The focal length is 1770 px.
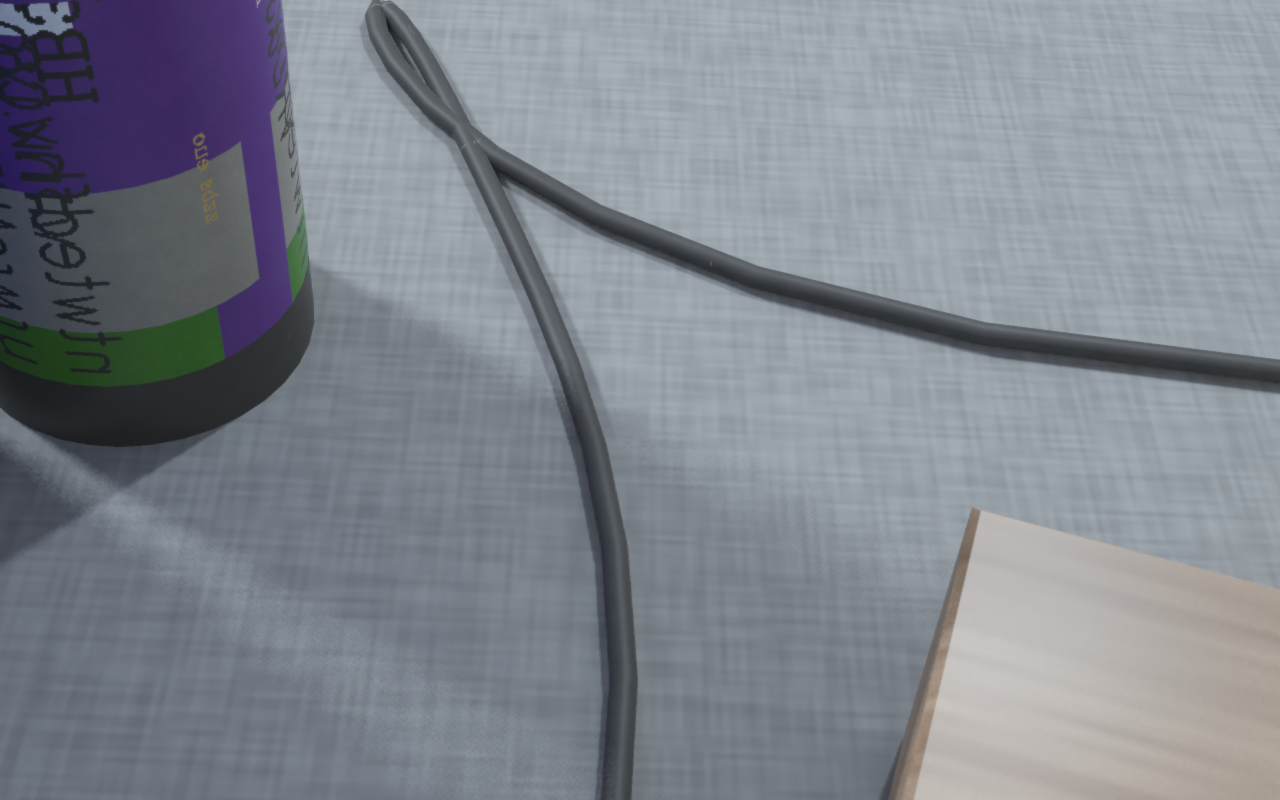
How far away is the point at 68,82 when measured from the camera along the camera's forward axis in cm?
24.6

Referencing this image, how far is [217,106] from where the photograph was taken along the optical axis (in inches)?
10.34

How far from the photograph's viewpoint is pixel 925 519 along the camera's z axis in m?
0.300

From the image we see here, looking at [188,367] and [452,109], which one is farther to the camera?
[452,109]

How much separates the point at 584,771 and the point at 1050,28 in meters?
0.223

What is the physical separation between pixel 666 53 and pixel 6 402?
162 millimetres

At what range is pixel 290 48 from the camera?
381 mm

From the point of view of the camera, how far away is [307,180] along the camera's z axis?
0.351m

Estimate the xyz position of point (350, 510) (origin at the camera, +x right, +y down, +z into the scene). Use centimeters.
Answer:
(-4.8, 1.8, 29.4)

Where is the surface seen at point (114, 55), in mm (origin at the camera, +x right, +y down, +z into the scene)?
(-73, -48, 246)

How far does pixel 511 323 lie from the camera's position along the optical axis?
12.86 inches

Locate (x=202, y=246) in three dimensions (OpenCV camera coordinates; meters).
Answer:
(-0.069, -0.024, 0.277)

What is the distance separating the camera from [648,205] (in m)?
0.352

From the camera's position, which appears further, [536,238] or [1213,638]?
[536,238]

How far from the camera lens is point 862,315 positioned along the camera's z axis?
332 mm

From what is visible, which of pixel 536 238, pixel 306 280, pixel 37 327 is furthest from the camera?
pixel 536 238

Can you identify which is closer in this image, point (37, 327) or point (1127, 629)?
point (1127, 629)

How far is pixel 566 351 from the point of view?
31.6 centimetres

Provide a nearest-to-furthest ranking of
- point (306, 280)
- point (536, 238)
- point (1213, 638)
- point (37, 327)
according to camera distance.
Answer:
point (1213, 638) < point (37, 327) < point (306, 280) < point (536, 238)

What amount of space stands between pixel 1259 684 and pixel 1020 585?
3.0cm

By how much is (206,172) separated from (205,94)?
14 millimetres

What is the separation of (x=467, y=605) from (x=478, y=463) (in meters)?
0.030

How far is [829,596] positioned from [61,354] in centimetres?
13.0
